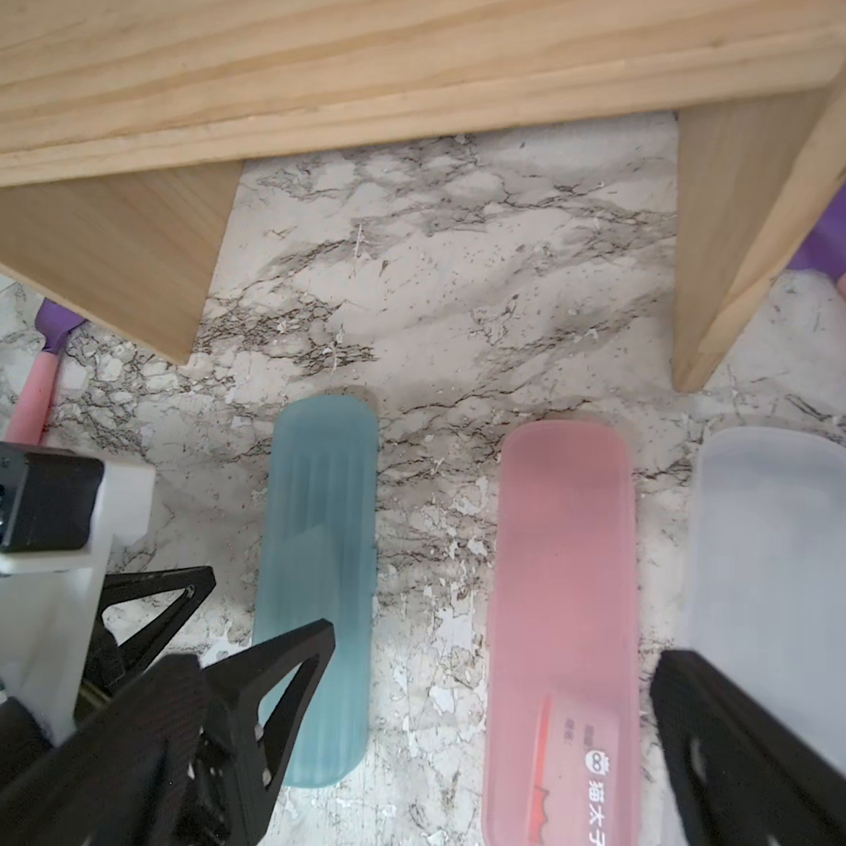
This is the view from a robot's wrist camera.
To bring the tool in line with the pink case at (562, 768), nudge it right.
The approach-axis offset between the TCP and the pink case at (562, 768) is 83 mm.
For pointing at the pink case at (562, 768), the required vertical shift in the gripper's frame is down.
